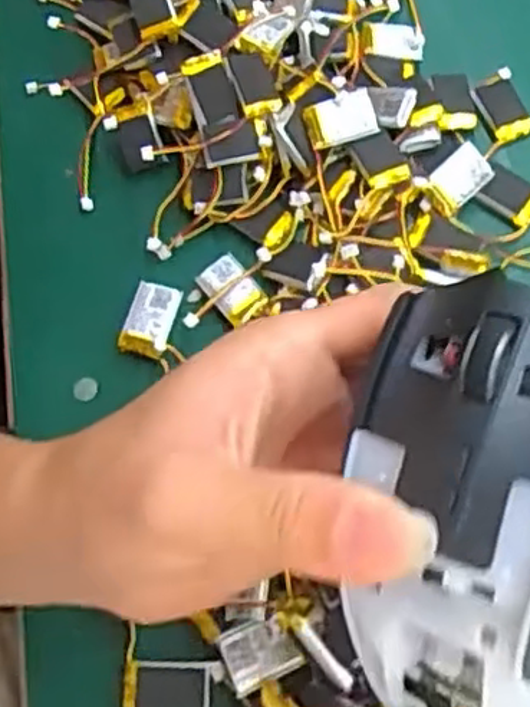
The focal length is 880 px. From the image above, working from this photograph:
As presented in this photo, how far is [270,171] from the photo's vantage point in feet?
1.349

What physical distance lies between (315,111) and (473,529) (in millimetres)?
241

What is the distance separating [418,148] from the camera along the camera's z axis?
0.411 metres

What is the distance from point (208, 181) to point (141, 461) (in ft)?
0.691

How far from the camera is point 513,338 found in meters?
0.212

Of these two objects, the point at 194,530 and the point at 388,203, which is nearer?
the point at 194,530

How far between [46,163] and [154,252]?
0.276 feet

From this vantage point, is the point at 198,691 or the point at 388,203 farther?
the point at 388,203

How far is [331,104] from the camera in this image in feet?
1.296

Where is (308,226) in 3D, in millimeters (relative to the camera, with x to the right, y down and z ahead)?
(21, -61, 415)

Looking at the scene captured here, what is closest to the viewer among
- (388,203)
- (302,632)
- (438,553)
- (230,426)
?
(438,553)

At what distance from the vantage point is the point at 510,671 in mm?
207

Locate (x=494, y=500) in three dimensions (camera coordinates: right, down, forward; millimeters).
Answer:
(50, 31, 205)

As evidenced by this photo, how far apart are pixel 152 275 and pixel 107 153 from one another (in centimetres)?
7.2

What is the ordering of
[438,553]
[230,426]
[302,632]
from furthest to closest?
[302,632] → [230,426] → [438,553]

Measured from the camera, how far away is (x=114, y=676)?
1.185 feet

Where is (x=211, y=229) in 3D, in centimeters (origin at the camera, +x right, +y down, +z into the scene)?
(-2.5, -6.0, 41.6)

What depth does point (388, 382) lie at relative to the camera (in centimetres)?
22.8

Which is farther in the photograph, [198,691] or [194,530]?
[198,691]

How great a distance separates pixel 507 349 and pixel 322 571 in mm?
66

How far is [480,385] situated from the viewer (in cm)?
21.0

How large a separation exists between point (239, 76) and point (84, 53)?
0.316 feet

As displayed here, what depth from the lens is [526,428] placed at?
0.207m
